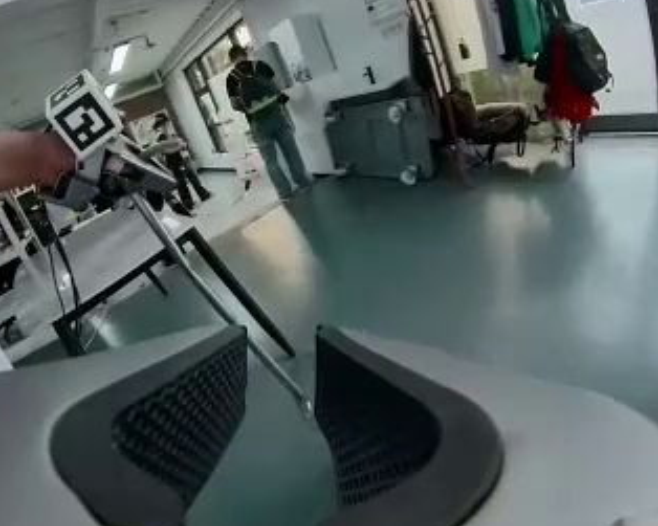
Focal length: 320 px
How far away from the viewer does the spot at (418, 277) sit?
About 1.59 m from the camera.
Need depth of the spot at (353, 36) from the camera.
Maybe 2.50 m.
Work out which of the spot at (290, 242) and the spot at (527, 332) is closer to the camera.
The spot at (527, 332) is closer.
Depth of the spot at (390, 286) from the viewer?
Approximately 1.62 m.
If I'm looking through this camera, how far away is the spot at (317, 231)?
Its depth is about 2.36 m.
